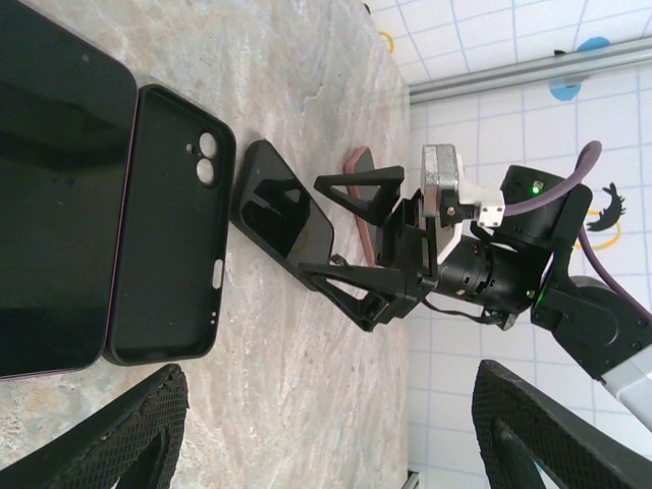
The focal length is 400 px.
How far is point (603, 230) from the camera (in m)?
0.65
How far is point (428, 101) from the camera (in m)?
0.80
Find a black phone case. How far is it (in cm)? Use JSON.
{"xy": [175, 219], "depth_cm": 23.2}
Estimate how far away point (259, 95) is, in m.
0.32
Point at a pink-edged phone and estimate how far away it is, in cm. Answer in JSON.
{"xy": [361, 162], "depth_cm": 48.0}
